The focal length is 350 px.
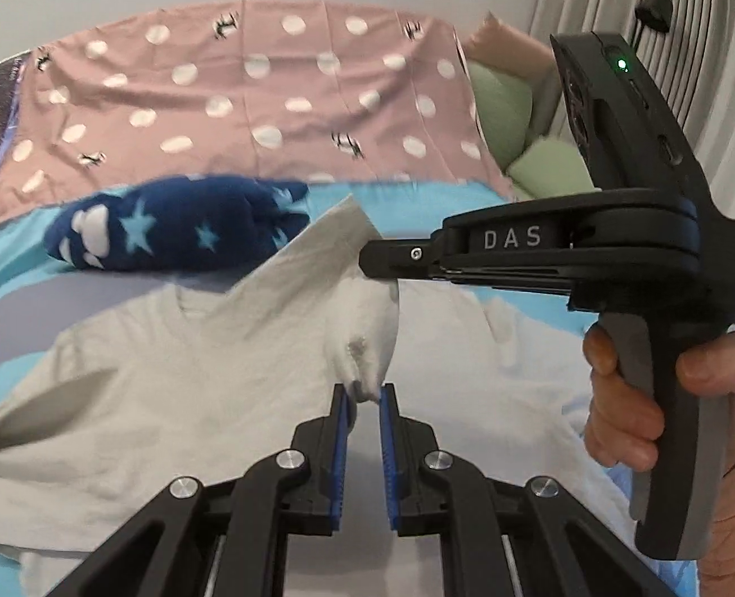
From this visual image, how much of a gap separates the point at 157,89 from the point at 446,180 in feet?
2.593

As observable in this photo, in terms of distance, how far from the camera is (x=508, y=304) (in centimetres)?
35.8

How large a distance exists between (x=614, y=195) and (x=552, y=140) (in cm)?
131.8

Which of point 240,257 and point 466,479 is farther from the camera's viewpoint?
point 240,257

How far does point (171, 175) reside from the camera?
0.542m

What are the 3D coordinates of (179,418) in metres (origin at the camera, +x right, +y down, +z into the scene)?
(-0.130, 0.083, 0.204)

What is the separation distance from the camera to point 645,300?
0.241 feet

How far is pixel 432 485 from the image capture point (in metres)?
0.071

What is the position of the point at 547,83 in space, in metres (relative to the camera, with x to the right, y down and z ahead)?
(0.764, -0.914, 1.112)

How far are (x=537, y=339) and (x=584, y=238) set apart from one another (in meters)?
0.295

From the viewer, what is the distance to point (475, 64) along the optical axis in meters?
1.007

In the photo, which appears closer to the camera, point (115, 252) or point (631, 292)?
point (631, 292)

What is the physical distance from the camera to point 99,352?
221 mm

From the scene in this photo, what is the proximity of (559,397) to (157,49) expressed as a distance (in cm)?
114.0

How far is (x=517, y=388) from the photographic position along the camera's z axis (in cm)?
27.9

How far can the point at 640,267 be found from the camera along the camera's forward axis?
6.7 cm

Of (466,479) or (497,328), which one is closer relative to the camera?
(466,479)
